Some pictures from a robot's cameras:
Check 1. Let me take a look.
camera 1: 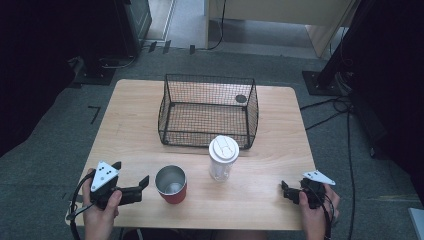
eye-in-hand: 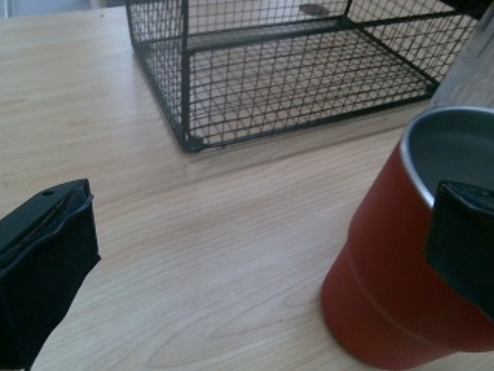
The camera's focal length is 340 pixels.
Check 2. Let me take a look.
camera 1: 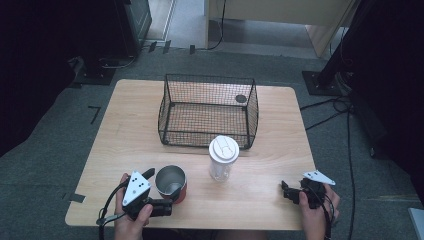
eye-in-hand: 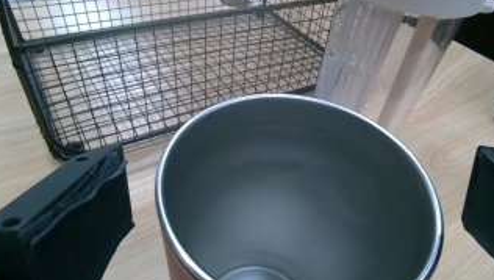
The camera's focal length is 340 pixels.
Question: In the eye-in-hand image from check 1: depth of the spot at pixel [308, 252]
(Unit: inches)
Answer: Roughly 9.8 inches from the viewpoint.

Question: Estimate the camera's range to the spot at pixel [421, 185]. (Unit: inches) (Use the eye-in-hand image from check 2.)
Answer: I'd estimate 4.3 inches.

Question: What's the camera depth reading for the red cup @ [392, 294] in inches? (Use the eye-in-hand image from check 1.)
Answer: That's 5.5 inches.

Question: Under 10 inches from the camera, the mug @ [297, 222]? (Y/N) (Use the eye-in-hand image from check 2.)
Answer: Y

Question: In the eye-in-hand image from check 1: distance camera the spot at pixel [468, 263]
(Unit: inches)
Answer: 3.0 inches from the camera.

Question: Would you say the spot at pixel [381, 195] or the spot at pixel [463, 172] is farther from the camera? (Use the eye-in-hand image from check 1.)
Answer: The spot at pixel [463, 172], it's more distant.

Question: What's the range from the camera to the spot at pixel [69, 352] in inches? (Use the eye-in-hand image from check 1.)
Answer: Close to 7.3 inches.

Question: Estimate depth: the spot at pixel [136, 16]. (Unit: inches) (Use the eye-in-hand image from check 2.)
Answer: 18.6 inches.

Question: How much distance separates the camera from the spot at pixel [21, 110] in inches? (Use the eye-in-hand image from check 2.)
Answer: Roughly 12.3 inches.

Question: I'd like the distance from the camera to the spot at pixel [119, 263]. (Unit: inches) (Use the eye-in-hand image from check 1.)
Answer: I'd say 8.8 inches.

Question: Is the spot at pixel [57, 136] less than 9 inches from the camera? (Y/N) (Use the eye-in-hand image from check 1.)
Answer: N

